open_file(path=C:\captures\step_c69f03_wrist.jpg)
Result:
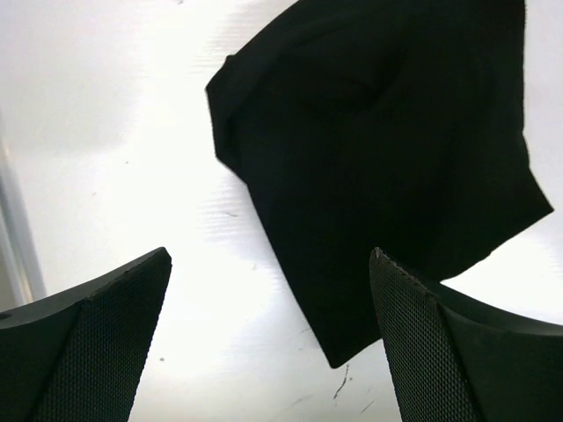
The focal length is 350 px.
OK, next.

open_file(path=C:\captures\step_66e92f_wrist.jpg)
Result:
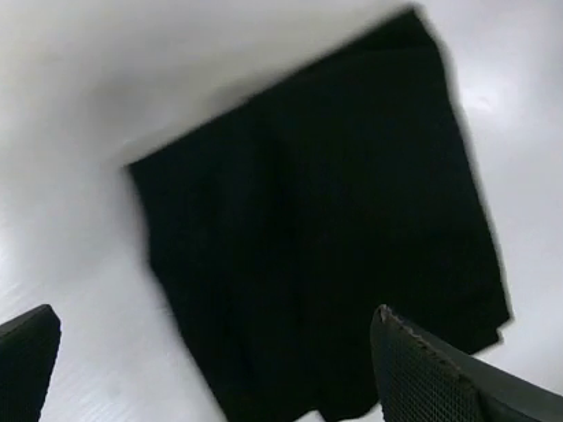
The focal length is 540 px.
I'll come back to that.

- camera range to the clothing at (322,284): 28.7 centimetres
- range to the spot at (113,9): 23.8 centimetres
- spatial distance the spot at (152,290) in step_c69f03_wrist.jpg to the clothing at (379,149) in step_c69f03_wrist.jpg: 20.5 centimetres
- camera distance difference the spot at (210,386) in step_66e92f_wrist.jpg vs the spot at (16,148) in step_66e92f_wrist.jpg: 4.8 centimetres
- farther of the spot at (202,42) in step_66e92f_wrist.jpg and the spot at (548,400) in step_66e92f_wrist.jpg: The spot at (202,42) in step_66e92f_wrist.jpg
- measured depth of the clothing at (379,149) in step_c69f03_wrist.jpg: 27.1 centimetres
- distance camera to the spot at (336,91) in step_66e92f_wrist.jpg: 27.4 centimetres
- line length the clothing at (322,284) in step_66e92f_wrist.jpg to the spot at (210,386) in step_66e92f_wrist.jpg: 8.1 centimetres
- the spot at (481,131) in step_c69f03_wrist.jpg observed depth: 27.0 centimetres
